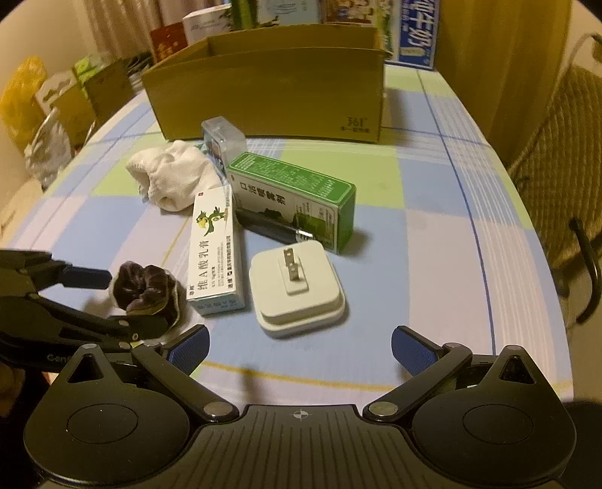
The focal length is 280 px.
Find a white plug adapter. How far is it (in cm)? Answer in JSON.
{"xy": [297, 294], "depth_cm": 19.2}
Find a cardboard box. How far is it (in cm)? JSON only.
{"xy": [283, 80], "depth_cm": 29.1}
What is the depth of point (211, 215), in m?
0.248
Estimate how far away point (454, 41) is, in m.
0.516
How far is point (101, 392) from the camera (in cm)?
5.2
